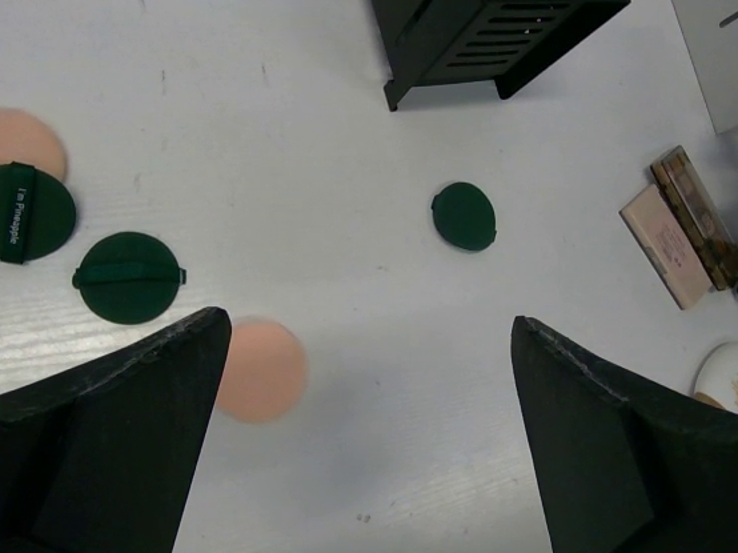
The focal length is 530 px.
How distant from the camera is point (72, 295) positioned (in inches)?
11.61

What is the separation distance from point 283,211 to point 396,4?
15.5 cm

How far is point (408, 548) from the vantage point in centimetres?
33.7

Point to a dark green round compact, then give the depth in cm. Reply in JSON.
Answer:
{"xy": [464, 216], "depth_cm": 38.1}

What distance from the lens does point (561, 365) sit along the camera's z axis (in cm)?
10.5

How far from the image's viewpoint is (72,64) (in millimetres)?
312

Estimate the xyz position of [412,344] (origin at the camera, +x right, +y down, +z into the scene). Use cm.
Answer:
(3.0, 4.6, 35.8)

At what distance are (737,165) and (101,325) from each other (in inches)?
22.45

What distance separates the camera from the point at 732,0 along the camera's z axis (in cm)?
45.4

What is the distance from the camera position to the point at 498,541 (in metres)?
0.36

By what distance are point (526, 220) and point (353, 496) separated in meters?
0.24

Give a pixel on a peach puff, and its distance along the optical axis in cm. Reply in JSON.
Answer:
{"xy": [257, 369], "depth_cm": 31.9}

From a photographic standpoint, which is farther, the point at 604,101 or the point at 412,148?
the point at 604,101

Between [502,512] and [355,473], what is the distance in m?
0.11

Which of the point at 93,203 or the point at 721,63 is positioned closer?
the point at 93,203

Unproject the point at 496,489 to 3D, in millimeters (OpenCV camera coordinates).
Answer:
(89, 149, 364)

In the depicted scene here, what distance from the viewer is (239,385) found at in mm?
314

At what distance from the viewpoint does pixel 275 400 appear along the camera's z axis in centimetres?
32.0

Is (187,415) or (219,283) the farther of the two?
(219,283)
